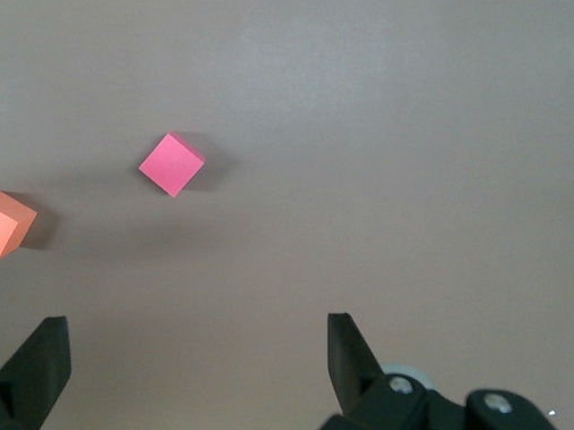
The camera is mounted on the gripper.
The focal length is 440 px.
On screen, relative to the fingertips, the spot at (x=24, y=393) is lower.
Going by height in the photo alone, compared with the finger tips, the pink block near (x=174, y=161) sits higher.
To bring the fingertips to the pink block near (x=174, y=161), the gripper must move 2.1 in left, 0.5 in up and 15.7 in forward.
